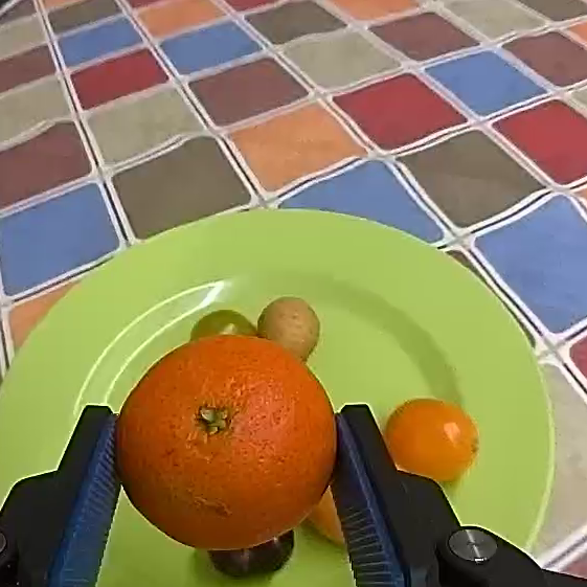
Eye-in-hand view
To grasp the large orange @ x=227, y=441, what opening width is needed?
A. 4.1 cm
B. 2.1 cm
A. 4.1 cm
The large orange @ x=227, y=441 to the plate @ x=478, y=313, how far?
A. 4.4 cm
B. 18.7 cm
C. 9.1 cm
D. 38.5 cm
B. 18.7 cm
